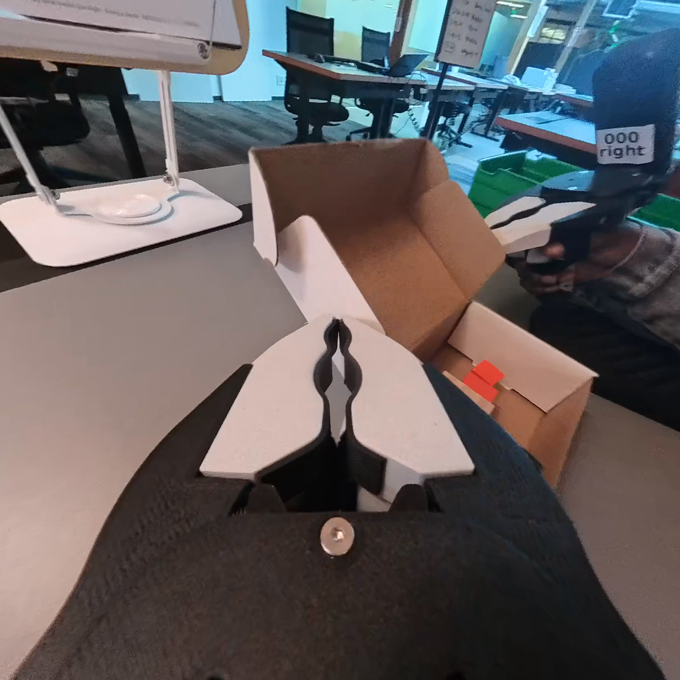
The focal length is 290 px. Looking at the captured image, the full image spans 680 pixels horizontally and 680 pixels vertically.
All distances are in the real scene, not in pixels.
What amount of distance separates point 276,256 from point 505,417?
0.708 ft

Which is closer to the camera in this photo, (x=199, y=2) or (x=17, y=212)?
(x=199, y=2)

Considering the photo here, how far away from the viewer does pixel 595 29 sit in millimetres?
4357

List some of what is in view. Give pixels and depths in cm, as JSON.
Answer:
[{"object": "green bin", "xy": [515, 176], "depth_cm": 38.3}, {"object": "red cube", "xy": [485, 375], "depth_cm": 23.6}]

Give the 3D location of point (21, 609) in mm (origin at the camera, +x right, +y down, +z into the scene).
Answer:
(-139, 118, 124)

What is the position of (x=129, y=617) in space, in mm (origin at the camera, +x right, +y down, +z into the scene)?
(-30, 40, 41)

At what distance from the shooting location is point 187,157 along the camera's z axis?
8.164ft

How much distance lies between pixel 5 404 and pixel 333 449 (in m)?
0.211

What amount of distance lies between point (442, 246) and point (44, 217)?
1.405 ft

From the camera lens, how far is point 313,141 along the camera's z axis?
9.038 ft

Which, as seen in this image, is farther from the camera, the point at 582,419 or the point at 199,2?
the point at 199,2

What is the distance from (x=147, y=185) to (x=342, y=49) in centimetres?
575.0

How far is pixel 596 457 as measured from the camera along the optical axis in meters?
0.222

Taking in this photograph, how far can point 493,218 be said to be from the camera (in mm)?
246

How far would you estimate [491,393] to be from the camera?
227 mm

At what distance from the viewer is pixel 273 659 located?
38 millimetres

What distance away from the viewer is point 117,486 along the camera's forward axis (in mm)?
161

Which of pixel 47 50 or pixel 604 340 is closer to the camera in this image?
pixel 47 50
